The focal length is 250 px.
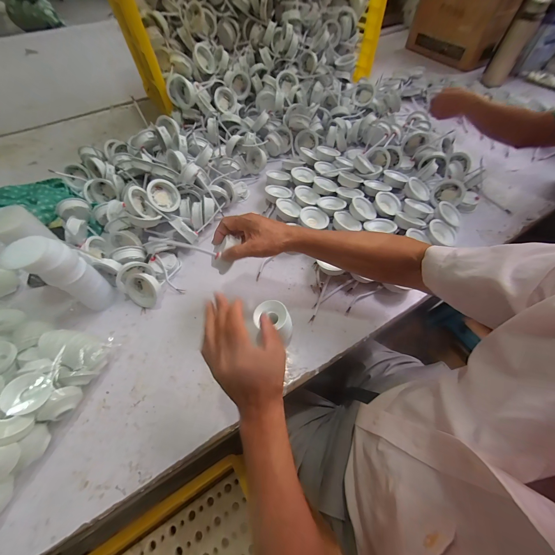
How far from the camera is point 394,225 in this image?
0.56 m

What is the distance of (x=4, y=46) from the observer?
1.29m

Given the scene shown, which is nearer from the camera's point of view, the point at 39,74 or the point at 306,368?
the point at 306,368

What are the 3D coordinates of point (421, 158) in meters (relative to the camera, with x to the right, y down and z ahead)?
(0.402, -0.334, 0.690)

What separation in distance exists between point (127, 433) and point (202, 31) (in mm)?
1071

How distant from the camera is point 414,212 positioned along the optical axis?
0.59m

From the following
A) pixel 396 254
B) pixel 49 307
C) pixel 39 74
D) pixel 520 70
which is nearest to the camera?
pixel 396 254

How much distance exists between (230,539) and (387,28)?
2.37 metres

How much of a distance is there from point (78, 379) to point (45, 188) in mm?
566

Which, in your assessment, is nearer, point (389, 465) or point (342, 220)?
point (389, 465)

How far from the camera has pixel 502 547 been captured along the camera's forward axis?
15.3 centimetres

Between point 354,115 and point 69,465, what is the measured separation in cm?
104.3

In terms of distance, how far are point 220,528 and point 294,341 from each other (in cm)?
86.6

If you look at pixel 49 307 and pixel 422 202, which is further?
pixel 422 202

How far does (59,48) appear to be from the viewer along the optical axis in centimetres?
127.2

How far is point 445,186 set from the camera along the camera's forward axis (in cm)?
61.9

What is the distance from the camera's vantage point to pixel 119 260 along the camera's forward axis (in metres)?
0.51

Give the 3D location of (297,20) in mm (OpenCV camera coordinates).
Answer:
(63, -806, 774)

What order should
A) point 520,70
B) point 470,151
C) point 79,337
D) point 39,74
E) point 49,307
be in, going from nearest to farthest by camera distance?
point 79,337, point 49,307, point 470,151, point 520,70, point 39,74

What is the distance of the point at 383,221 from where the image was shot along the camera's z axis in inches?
22.98

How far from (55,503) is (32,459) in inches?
2.82

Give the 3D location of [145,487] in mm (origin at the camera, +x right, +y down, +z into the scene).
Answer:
(-194, 308, 362)

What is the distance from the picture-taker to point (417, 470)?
248 millimetres
